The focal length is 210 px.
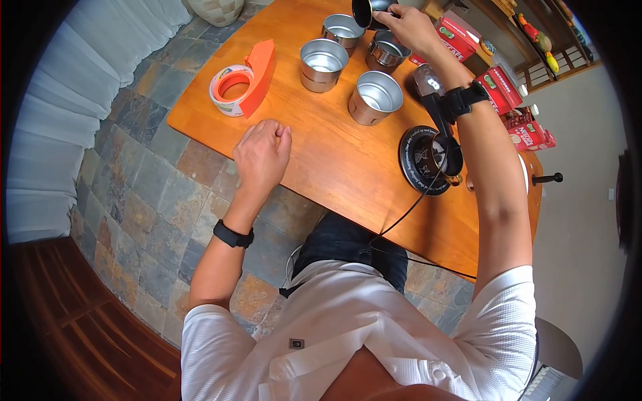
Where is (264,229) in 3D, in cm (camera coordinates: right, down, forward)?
(-30.8, 15.0, 107.4)

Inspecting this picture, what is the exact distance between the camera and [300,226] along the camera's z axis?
112.1 cm

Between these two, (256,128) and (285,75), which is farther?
(285,75)

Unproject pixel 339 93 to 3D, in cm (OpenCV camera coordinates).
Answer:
(3.6, -21.1, 35.9)

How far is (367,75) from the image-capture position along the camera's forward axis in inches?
11.57

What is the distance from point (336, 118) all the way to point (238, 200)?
0.745 ft

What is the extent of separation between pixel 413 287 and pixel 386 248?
884 mm

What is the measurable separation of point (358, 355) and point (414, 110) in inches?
17.79

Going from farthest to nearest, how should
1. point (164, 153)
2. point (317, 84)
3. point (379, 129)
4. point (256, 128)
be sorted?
point (164, 153) → point (379, 129) → point (317, 84) → point (256, 128)

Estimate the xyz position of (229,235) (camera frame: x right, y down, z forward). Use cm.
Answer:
(-14.2, 5.2, 29.2)

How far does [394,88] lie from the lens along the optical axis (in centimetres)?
29.7

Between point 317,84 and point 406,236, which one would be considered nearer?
point 317,84

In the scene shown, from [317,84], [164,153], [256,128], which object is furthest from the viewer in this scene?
[164,153]

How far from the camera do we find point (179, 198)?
1.021m

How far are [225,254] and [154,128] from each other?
1389 millimetres

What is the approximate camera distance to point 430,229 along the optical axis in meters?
0.376

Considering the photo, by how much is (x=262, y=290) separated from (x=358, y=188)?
38.58 inches

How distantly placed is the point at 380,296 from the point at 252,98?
1.481ft

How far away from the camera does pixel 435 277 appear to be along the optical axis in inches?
49.12

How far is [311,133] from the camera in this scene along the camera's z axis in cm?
35.3

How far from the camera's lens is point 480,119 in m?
0.173

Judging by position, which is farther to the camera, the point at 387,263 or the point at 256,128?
the point at 387,263

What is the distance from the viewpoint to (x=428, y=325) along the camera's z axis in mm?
235
